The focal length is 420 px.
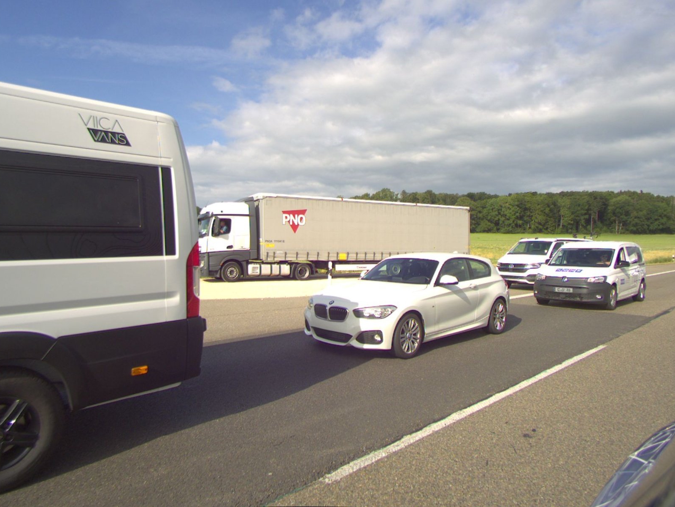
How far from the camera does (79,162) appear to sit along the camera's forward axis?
106 inches

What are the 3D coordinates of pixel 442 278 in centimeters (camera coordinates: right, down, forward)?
(158, 36, 646)

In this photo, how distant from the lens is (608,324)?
344 inches

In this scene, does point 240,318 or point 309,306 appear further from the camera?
point 240,318

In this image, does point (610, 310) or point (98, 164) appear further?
point (610, 310)

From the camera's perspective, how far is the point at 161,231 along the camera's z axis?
3.05m

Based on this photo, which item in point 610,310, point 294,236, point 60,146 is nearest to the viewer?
point 60,146

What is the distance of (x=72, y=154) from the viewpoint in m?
2.68

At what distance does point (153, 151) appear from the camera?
309 cm

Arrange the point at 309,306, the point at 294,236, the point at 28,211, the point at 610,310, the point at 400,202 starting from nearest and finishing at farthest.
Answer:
the point at 28,211
the point at 309,306
the point at 610,310
the point at 294,236
the point at 400,202

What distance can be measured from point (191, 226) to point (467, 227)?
81.4 feet

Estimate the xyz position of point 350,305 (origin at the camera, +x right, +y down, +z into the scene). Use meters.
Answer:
(0.17, 0.68, 5.74)

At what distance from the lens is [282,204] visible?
20.3 metres

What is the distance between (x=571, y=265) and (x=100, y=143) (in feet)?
40.2

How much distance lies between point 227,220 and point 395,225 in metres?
9.16

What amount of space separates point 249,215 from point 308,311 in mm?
13846

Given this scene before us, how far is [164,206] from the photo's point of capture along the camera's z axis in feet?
10.0

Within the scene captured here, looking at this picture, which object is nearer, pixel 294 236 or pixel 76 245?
pixel 76 245

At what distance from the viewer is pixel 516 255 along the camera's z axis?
1664 centimetres

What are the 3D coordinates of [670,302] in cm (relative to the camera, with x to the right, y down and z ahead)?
(942, 132, 1268)

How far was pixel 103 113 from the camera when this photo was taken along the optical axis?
113 inches

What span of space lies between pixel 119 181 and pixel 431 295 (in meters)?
4.55

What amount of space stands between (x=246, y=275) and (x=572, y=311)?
13.3 meters
